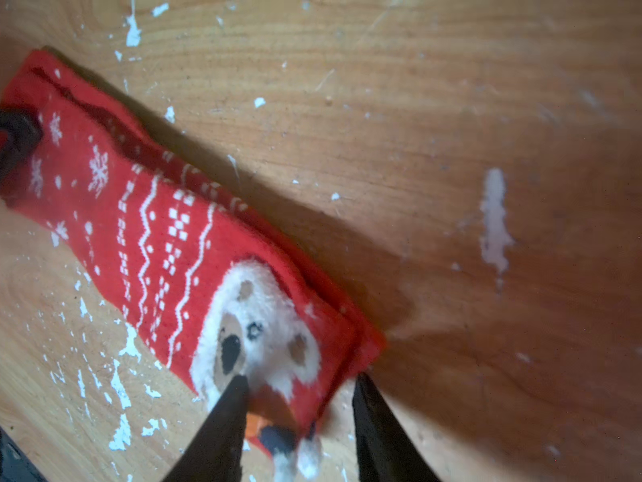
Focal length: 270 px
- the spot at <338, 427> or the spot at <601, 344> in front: the spot at <601, 344>
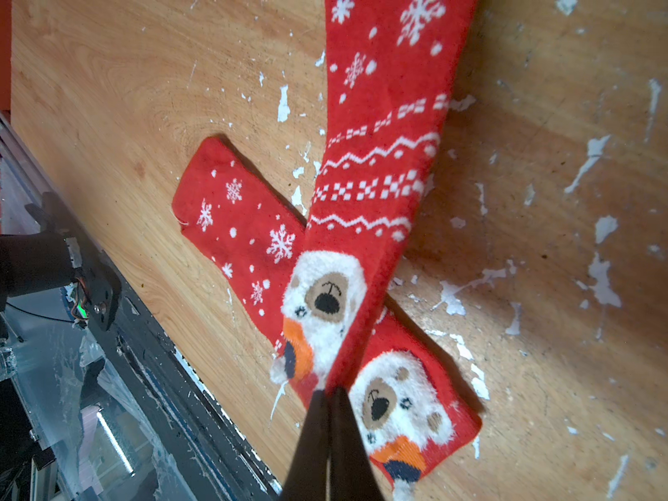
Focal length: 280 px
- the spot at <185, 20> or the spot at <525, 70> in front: the spot at <525, 70>
